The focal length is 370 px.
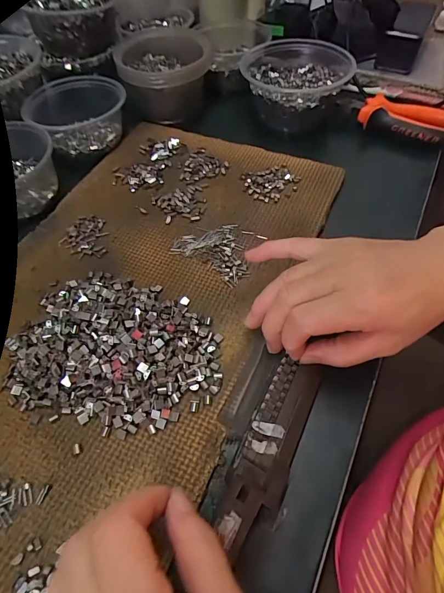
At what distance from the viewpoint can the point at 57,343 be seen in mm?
268

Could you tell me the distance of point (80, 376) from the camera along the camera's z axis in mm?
259

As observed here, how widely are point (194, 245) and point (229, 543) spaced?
236 millimetres

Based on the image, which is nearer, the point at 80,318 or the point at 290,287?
the point at 290,287

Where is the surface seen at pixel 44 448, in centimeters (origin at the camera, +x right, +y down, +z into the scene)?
(-12.0, 10.3, 24.7)

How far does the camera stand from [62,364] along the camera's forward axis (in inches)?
10.35

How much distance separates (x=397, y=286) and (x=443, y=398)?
0.29 meters

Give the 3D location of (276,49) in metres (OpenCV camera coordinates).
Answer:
(0.071, -0.322, 0.478)

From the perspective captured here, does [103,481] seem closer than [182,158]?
Yes

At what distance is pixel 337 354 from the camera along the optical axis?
0.25m

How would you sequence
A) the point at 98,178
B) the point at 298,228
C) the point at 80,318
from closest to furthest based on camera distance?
the point at 80,318, the point at 298,228, the point at 98,178

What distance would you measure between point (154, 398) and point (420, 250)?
0.20m

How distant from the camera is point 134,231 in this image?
36.3 cm

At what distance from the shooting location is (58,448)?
0.25 meters

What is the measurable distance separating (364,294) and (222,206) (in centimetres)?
20.2

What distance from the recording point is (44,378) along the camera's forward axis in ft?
0.86

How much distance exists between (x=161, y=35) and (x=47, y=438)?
1.584 ft

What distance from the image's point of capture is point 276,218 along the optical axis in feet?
1.20

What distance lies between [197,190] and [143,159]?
0.09 meters

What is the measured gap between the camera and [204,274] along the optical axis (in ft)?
1.08

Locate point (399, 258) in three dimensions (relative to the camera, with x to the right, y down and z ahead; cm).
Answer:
(11.2, -2.4, 23.0)

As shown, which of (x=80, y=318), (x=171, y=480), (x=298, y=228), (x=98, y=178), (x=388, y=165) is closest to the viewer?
(x=171, y=480)

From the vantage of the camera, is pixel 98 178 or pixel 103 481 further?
pixel 98 178
